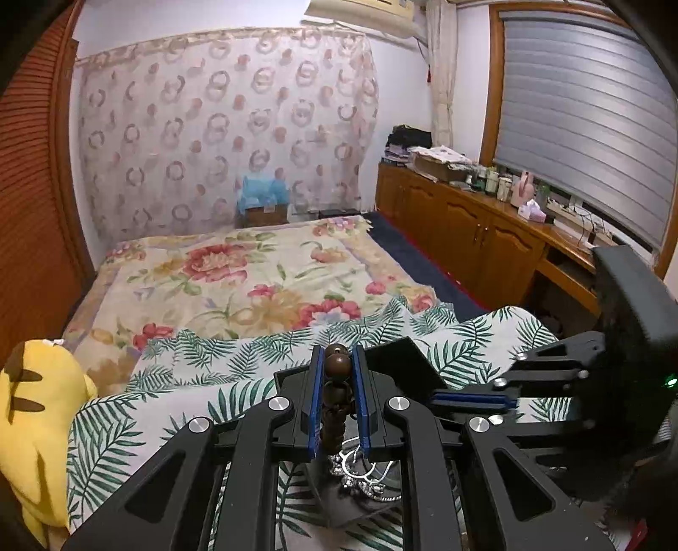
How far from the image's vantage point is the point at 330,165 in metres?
1.869

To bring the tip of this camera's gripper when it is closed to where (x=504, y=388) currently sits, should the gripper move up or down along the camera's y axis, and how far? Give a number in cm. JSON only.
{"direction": "down", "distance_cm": 3.0}

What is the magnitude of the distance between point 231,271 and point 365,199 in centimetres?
158.0

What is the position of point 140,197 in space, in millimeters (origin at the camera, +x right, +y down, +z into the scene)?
(-1424, -653, 1388)

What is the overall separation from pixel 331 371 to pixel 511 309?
1.304ft

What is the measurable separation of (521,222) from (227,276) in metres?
1.356

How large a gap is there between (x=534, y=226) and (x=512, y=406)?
4.280 feet

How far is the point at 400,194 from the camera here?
74.37 inches

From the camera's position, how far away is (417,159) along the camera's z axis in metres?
1.633

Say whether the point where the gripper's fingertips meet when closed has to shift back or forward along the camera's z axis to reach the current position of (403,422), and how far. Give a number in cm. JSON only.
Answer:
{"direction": "back", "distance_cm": 6.1}

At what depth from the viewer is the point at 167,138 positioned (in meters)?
1.271

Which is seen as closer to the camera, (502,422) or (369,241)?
(502,422)

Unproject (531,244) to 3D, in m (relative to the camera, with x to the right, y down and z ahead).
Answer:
(0.951, -0.217, 1.021)

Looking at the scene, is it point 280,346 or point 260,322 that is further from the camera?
point 260,322

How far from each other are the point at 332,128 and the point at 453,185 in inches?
38.76

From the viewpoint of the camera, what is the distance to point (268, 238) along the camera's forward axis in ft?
3.737

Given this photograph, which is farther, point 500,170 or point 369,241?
point 500,170

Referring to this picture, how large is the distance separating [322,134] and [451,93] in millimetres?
1117

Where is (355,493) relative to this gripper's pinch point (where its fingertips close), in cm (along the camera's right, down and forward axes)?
(1.3, 11.9, 2.0)

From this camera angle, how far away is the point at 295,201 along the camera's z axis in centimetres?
194.1

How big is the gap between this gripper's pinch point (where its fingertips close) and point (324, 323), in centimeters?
59.1

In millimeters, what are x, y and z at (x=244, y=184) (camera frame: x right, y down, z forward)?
(-697, -767, 1727)

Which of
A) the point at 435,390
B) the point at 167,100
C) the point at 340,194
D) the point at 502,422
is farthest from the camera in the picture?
the point at 340,194

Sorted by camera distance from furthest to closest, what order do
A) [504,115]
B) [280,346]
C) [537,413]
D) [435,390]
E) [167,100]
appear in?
1. [504,115]
2. [167,100]
3. [280,346]
4. [537,413]
5. [435,390]

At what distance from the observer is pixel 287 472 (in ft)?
0.570

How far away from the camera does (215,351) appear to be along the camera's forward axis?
1.920ft

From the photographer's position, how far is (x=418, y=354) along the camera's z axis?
22.1 centimetres
